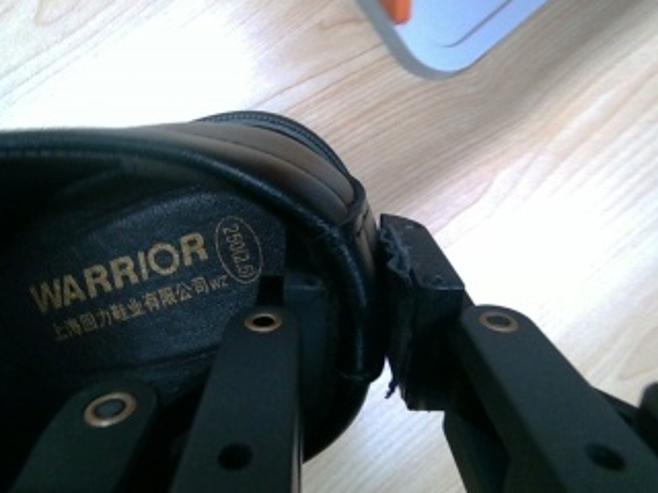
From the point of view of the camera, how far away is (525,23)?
0.659ft

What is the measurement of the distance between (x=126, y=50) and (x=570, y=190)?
0.203 meters

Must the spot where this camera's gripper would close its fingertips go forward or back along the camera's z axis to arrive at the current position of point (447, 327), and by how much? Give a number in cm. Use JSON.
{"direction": "back", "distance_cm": 3.2}

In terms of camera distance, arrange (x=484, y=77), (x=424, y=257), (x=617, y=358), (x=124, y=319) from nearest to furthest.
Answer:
(x=424, y=257) < (x=124, y=319) < (x=484, y=77) < (x=617, y=358)

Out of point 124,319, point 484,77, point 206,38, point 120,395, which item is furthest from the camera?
point 484,77

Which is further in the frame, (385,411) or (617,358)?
(617,358)

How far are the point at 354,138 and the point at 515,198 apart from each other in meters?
0.082

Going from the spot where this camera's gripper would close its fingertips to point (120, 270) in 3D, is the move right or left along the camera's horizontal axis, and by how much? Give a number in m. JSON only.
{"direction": "left", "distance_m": 0.056}

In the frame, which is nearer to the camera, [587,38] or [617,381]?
[587,38]

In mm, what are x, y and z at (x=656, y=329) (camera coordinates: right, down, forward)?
(172, 44, 241)

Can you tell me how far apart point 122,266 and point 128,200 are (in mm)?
17

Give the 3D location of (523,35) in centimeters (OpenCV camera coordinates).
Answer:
(8.6, -9.4, 20.1)

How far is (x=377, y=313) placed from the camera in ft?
0.274

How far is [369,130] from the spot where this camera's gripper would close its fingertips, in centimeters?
9.1

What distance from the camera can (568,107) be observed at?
21.2 cm

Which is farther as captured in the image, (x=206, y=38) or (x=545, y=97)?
(x=545, y=97)

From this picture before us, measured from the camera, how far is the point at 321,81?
0.588 ft

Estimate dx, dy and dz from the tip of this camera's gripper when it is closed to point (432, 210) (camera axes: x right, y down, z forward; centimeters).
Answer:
(4.1, -1.8, 8.7)

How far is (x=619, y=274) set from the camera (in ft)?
0.757

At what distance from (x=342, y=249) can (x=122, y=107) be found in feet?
0.412

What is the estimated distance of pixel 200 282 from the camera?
0.112 meters

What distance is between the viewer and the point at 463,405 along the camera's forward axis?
0.078m

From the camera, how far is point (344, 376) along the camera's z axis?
8.5 cm

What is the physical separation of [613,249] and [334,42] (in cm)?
17.0

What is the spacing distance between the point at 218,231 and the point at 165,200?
0.015 m

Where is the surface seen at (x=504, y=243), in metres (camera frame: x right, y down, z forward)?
(0.081, -0.001, 0.211)

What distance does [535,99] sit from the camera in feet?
0.678
